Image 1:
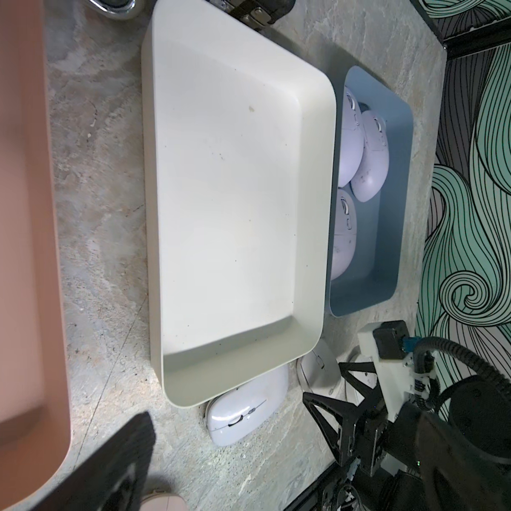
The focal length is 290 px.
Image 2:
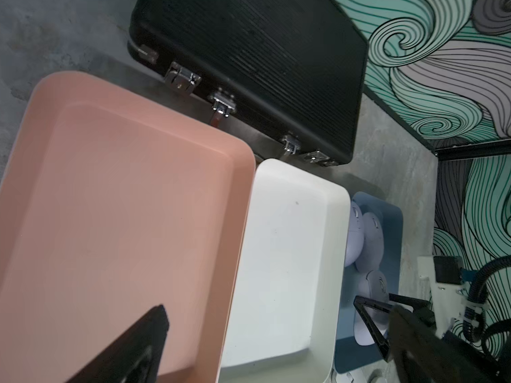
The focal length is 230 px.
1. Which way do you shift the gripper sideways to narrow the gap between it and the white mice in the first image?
right
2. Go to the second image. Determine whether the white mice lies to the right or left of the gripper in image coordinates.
right
